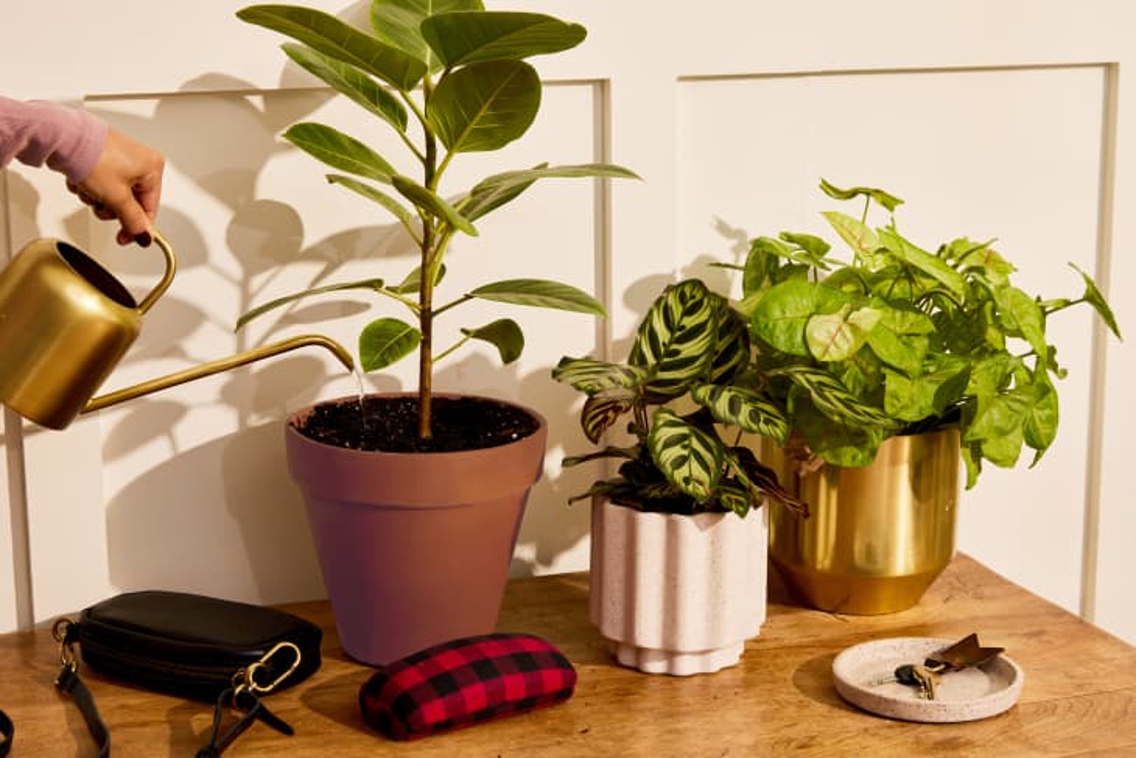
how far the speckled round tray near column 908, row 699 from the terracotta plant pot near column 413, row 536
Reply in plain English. Straight line: 0.38 meters.
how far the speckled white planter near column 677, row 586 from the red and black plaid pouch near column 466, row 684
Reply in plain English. Straight line: 0.19 meters.
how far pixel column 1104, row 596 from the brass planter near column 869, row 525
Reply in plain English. Straight line: 0.46 meters.
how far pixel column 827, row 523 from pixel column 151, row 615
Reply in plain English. Straight line: 0.54 meters.
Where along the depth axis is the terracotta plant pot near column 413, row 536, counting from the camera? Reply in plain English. Depth: 1.66 meters.
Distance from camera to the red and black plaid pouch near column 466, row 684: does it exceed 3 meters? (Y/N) N
